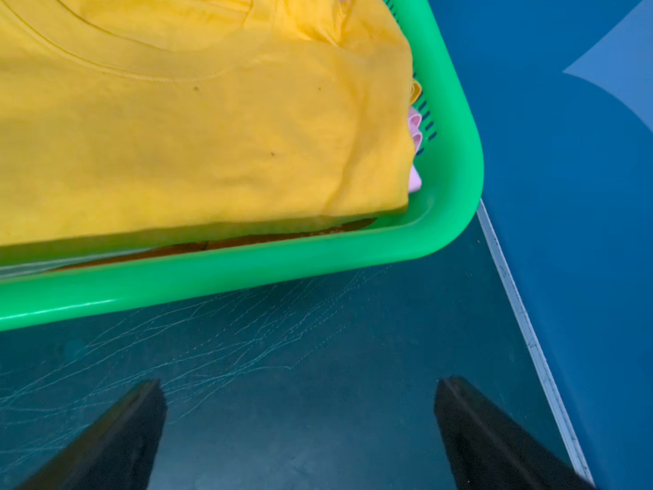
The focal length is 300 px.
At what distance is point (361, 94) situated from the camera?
0.203m

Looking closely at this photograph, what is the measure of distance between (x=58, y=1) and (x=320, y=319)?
0.251 metres

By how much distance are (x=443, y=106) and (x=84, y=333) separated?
0.877 ft

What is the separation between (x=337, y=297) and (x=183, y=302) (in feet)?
0.378

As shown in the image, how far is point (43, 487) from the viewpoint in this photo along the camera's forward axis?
0.057 m

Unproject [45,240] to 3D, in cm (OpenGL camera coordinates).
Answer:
(-13.8, 0.2, -13.2)

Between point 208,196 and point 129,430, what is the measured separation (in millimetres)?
111

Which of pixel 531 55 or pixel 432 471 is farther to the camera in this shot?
pixel 531 55

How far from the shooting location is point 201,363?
7.72 inches

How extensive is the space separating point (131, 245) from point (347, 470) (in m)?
0.193

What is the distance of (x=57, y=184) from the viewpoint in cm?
13.7

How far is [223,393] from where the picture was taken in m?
0.196

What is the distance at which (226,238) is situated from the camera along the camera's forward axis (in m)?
0.166

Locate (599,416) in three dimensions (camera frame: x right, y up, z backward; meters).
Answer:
(0.243, -0.144, -0.303)

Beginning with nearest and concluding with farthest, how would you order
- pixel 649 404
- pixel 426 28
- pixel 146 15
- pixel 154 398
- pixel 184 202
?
1. pixel 154 398
2. pixel 184 202
3. pixel 146 15
4. pixel 426 28
5. pixel 649 404

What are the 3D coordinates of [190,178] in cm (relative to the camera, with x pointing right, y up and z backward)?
(-7.7, 3.5, -15.9)

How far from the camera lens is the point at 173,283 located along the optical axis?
0.119m

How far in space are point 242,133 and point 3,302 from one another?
0.442 feet

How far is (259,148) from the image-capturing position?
179 millimetres

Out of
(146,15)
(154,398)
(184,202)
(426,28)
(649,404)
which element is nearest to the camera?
(154,398)

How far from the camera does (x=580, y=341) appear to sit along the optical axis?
30.9 cm

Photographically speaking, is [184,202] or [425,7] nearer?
[184,202]

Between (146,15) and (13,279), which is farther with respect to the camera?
(146,15)
